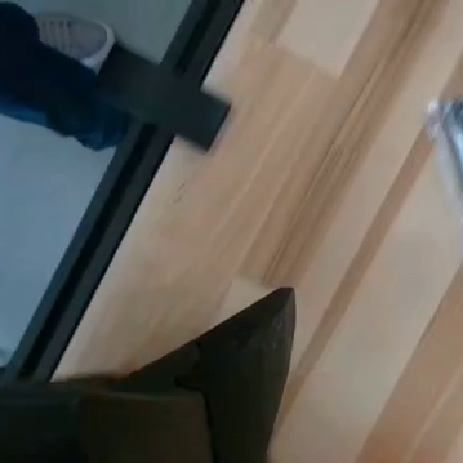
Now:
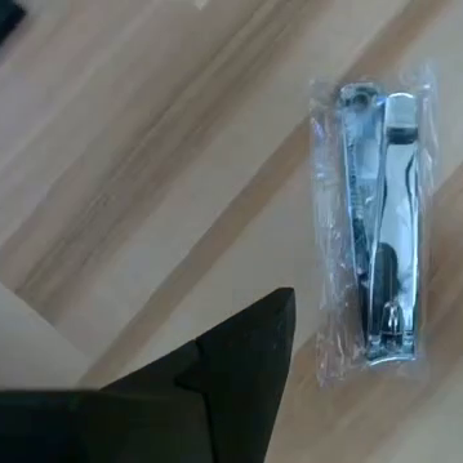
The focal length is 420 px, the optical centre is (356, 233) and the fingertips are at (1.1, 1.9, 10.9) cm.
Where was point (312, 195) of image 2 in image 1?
[440, 175]
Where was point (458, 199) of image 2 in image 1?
out of view
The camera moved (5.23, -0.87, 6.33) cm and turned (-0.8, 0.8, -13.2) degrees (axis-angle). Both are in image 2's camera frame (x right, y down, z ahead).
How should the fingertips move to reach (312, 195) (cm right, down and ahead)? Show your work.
Match in image 1: (440, 175)
Lens distortion: small
Without the rotation = (440, 175) rotated by (0.8, -0.8, 13.2) degrees = (446, 189)
Shift in x = 446 - 312 = 134 px
Pixels from centre = 446 - 356 = 90 px
Depth = (focal length · move right - pixels from centre · move ahead) / shift = (420 · 5.23 - 90 · 6.33) / 134 = (2196.6 - 569.7) / 134 = 1626.9 / 134 = 12.1 cm
Right of the camera = (x - centre x) · depth / focal length = (312 - 356) · 12.1 / 420 = -1.3 cm
Down from the camera = (y - centre y) · depth / focal length = (195 - 233) · 12.1 / 420 = -1.1 cm
From the fingertips = (right, down, depth) - fingertips = (-1.3, -1.1, 12.1) - (1.1, 1.9, 10.9) = (-2.4, -3.0, 1.2) cm
Between the fingers? no
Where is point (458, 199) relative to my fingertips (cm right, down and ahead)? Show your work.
Match in image 1: out of view, so can't triangulate
Estimated depth ≈ 12.3 cm
Right of the camera = (x - centre x) · depth / focal length = (458 - 356) · 12.3 / 420 = 3.0 cm
Down from the camera = (y - centre y) · depth / focal length = (199 - 233) · 12.3 / 420 = -1.0 cm
From the fingertips = (right, down, depth) - fingertips = (3.0, -1.0, 12.3) - (1.1, 1.9, 10.9) = (1.9, -2.9, 1.4) cm
Between the fingers? no
